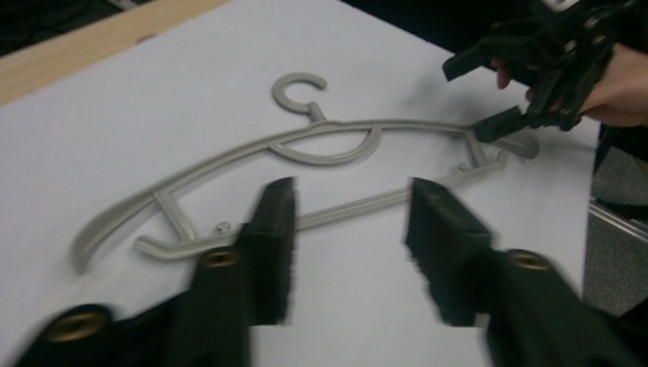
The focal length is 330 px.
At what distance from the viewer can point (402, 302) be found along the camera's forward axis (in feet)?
0.80

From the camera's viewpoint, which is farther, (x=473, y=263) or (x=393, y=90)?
(x=393, y=90)

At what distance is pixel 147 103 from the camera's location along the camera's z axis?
32.5cm

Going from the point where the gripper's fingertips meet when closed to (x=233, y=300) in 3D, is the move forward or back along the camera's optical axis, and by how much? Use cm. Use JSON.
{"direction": "back", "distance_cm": 5.6}

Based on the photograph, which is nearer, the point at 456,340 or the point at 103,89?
the point at 456,340

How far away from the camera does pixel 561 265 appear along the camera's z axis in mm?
285

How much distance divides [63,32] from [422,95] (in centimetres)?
174.0

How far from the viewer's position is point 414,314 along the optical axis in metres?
0.24

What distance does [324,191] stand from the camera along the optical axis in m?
0.29

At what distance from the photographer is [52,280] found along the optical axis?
0.711ft

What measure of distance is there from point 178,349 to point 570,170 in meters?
0.43

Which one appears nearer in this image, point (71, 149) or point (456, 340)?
point (456, 340)

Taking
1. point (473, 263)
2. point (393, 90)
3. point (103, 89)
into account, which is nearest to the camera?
point (473, 263)

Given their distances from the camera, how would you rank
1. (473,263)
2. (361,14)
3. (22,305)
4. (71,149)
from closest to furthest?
(473,263)
(22,305)
(71,149)
(361,14)

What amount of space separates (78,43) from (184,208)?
298 millimetres

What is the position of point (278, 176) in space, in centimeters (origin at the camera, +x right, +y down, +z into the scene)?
(-3.9, -0.6, 29.5)

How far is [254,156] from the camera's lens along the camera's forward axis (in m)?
0.30

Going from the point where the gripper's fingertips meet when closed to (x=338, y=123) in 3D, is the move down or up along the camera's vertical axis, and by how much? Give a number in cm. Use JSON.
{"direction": "up", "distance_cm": 6.9}

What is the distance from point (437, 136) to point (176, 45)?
32.0 cm

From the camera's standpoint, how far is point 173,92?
0.34m

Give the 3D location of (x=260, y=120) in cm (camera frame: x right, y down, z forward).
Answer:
(-6.2, -6.3, 33.4)

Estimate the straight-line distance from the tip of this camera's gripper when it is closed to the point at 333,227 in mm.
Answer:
163

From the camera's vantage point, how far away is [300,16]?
18.55 inches

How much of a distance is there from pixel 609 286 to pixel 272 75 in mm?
1219

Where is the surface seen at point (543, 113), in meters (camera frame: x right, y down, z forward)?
(0.185, -0.058, 0.274)

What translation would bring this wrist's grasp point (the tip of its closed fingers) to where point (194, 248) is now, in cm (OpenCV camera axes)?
(-10.4, 4.1, 12.9)

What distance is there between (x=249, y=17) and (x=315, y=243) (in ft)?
1.13
